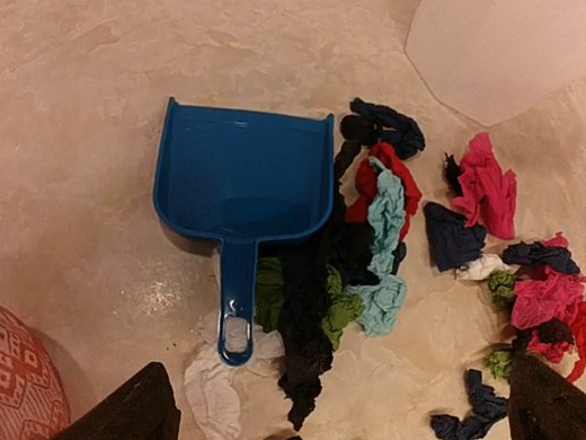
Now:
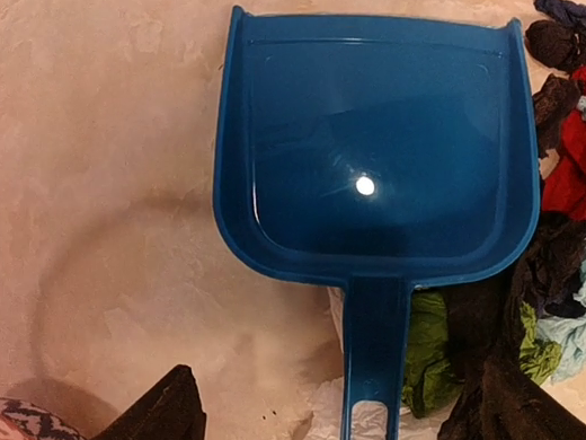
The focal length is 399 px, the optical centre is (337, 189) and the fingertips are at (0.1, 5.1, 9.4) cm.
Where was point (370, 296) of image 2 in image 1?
[234, 248]
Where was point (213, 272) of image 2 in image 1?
[143, 247]
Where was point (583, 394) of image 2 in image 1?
[399, 354]
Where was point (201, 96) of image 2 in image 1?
[145, 146]
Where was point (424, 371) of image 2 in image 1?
[270, 304]
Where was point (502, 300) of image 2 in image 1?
[315, 261]
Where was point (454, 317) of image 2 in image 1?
[287, 271]
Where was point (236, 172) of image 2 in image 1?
[165, 178]
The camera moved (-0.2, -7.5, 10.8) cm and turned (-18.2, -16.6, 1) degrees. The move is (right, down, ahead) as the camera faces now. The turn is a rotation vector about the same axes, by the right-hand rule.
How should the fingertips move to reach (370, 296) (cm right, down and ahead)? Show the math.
Same point in image 1: (234, 248)
Lens distortion: small
Without the rotation = (234, 248) rotated by (18.2, 16.6, -1) degrees = (352, 120)
Shift in y = 120 − 296 = -176 px
Pixels from centre = 120 − 189 = -69 px
Depth = (focal length × move down − pixels from centre × move ahead) ÷ shift = (399 × (-7.5) − (-69) × 10.8) ÷ (-176) = (-2992.5 − (-745.2)) ÷ (-176) = -2247.3 ÷ (-176) = 12.8 cm
Right of the camera = (x − centre x) × depth ÷ focal length = (370 − 337) × 12.8 ÷ 399 = 1.1 cm
Down from the camera = (y − centre y) × depth ÷ focal length = (296 − 189) × 12.8 ÷ 399 = 3.4 cm
Offset = (right, down, depth) − fingertips = (1.1, 3.4, 12.8) − (0.1, 5.1, 9.4) = (1.0, -1.7, 3.4) cm
Would the fingertips close on that exact spot? no
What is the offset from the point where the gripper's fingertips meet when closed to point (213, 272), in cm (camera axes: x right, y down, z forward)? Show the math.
Same point in image 1: (143, 247)
Lens distortion: significant, but it mostly cancels in the depth
Without the rotation = (143, 247) rotated by (18.2, 16.6, -1) degrees = (272, 121)
Shift in y = 121 − 272 = -151 px
Pixels from centre = 121 − 189 = -68 px
Depth = (focal length × move down − pixels from centre × move ahead) ÷ shift = (399 × (-7.5) − (-68) × 10.8) ÷ (-151) = (-2992.5 − (-734.4)) ÷ (-151) = -2258.1 ÷ (-151) = 15.0 cm
Right of the camera ≈ -4.9 cm
Down from the camera ≈ 3.3 cm
Offset = (right, down, depth) − fingertips = (-4.9, 3.3, 15.0) − (0.1, 5.1, 9.4) = (-5.0, -1.8, 5.6) cm
Would the fingertips close on that exact spot? no
